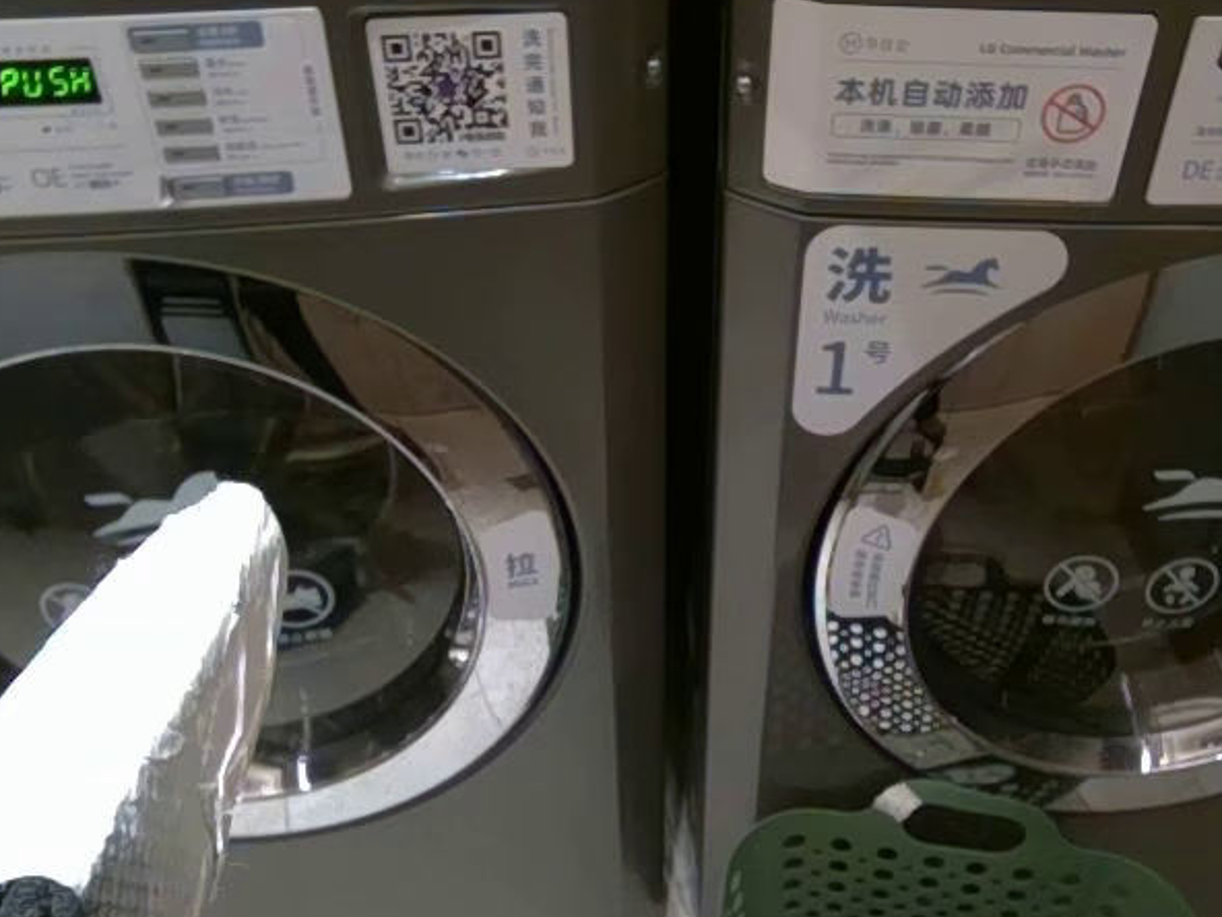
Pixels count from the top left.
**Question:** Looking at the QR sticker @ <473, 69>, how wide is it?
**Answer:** I'd say 9.9 cm.

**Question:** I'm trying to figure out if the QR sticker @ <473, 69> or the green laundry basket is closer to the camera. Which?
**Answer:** The nearer one is the QR sticker.

